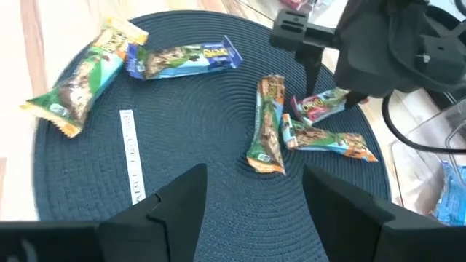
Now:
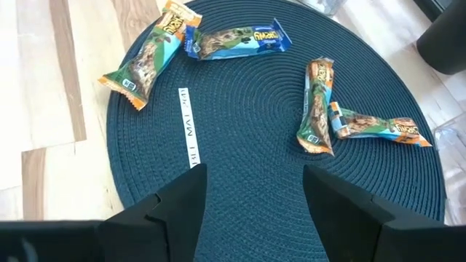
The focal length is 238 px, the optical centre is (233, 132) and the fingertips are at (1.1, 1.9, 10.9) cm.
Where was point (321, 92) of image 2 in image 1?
[271, 110]
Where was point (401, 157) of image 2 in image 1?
[349, 171]
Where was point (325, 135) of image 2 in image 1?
[277, 152]
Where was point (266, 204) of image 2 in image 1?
[217, 231]
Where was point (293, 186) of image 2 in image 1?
[245, 208]
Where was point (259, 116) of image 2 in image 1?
[209, 137]
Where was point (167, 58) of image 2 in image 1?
[105, 79]
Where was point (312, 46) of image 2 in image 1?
[264, 61]
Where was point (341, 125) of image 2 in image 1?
[290, 136]
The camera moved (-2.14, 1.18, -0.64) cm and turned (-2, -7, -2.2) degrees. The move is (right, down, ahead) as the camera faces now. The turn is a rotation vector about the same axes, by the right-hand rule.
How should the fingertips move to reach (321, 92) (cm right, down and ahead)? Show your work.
Match in image 1: (271, 110)
Lens distortion: small
Without the rotation = (271, 110) rotated by (2, 7, 2.2) degrees = (303, 103)
Shift in x = 303 − 321 = -18 px
Pixels from centre = 303 − 233 = 70 px
Depth = (focal length × move right − pixels from centre × move ahead) ÷ shift = (238 × (-2.14) − 70 × (-0.64)) ÷ (-18) = (-509.32 − (-44.8)) ÷ (-18) = -464.52 ÷ (-18) = 25.8 cm
Right of the camera ≈ 9.7 cm
Down from the camera ≈ -4.3 cm
From the fingertips = (right, down, depth) − fingertips = (9.7, -4.3, 25.8) − (1.1, 1.9, 10.9) = (8.6, -6.2, 14.9) cm
Is that point where the fingertips would close? no
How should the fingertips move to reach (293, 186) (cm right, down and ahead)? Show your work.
Match in image 1: (245, 208)
Lens distortion: small
Without the rotation = (245, 208) rotated by (2, 7, 2.2) degrees = (271, 201)
Shift in x = 271 − 293 = -22 px
Pixels from centre = 271 − 233 = 38 px
Depth = (focal length × move right − pixels from centre × move ahead) ÷ shift = (238 × (-2.14) − 38 × (-0.64)) ÷ (-22) = (-509.32 − (-24.32)) ÷ (-22) = -485 ÷ (-22) = 22.0 cm
Right of the camera = (x − centre x) × depth ÷ focal length = (293 − 233) × 22.0 ÷ 238 = 5.5 cm
Down from the camera = (y − centre y) × depth ÷ focal length = (186 − 132) × 22.0 ÷ 238 = 5.0 cm
From the fingertips = (right, down, depth) − fingertips = (5.5, 5.0, 22.0) − (1.1, 1.9, 10.9) = (4.4, 3.1, 11.1) cm
Is that point where the fingertips would close? no
